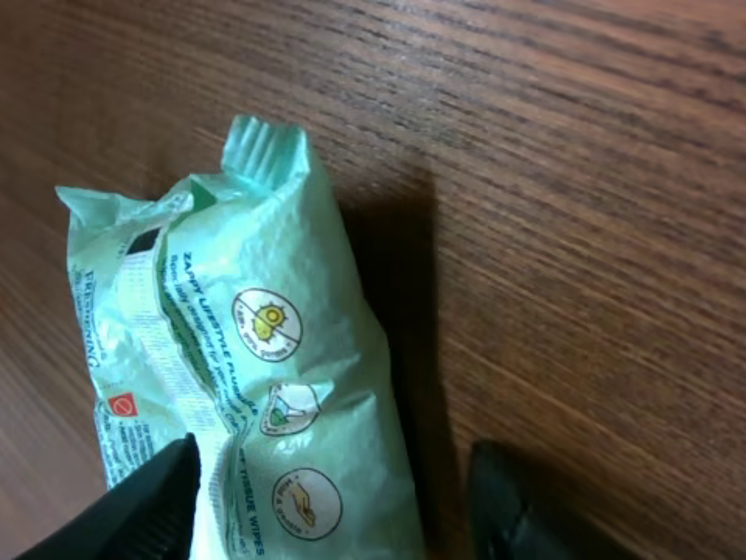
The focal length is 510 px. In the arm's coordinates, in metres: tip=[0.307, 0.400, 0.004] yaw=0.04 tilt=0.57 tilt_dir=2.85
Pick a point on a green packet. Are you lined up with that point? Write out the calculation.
Green packet: at (237, 341)
Going straight down, the gripper lands at: (333, 463)
Gap right in the picture ~ -0.008 m
Gap up in the picture ~ 0.028 m
Picture right, in the arm's axes = (cos(yaw), sin(yaw)) = (cos(0.04), sin(0.04)) = (0.999, 0.040)
Picture up, in the arm's axes = (-sin(yaw), cos(yaw)) = (-0.040, 0.999)
Move = gap right * picture right + gap up * picture up = -0.008 * (0.999, 0.040) + 0.028 * (-0.040, 0.999) = (-0.009, 0.028) m
New position = tip + move = (0.307, 0.400) + (-0.009, 0.028) = (0.298, 0.428) m
Length of the move = sqrt((-0.009)**2 + 0.028**2) = 0.029 m
Lined up (within 0.02 m)? 0.029 >= 0.02, so no
